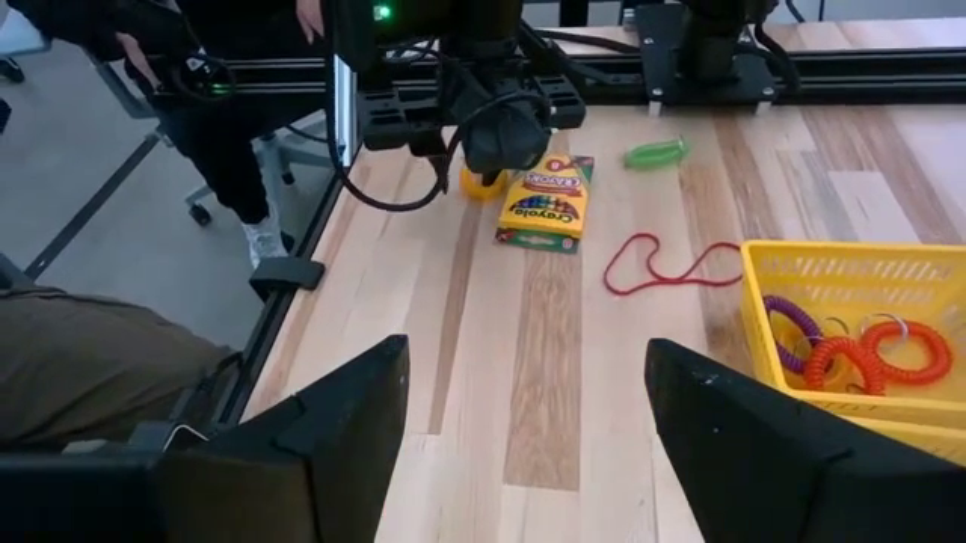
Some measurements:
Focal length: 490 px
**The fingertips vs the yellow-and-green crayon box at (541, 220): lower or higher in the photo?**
lower

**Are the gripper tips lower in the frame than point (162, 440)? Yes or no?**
no

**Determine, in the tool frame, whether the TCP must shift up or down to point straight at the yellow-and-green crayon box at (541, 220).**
down

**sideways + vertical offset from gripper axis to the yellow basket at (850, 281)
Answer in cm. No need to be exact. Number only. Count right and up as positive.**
[24, -7]

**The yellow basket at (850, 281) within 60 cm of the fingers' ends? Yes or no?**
yes

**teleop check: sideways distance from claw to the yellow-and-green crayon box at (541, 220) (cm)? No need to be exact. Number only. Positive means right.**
4

